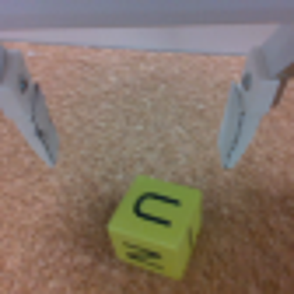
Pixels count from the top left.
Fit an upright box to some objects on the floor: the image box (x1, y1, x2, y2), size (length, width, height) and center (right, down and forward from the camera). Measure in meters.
- yellow-green letter cube: [108, 175, 203, 280], [0.036, 0.035, 0.035], [0.006, 0.041, 0.188] m

